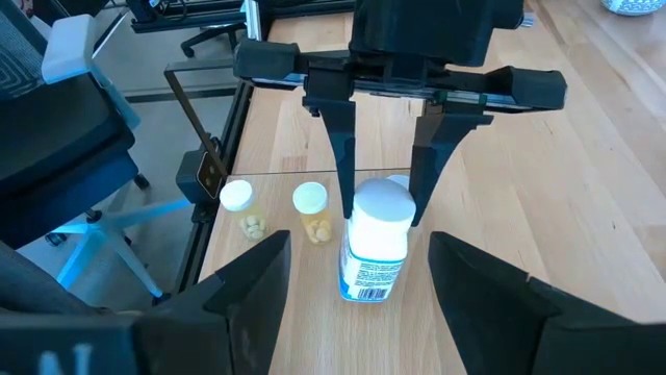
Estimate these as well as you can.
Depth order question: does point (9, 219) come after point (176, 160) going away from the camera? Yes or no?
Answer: no
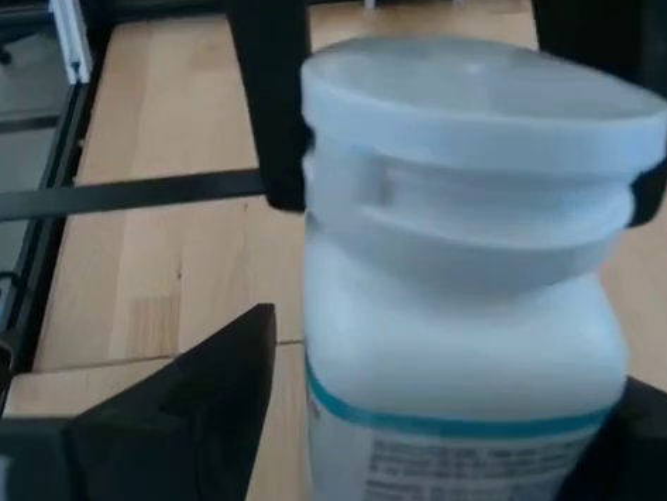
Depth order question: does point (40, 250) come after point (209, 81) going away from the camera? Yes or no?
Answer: no
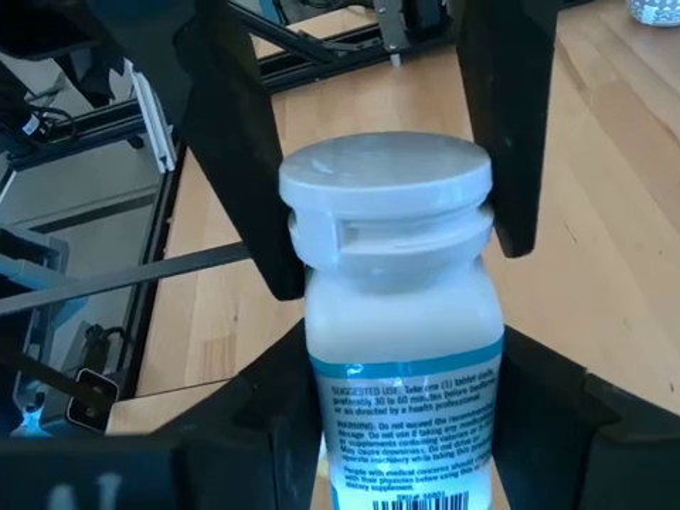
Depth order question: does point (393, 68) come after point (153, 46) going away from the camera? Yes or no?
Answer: yes
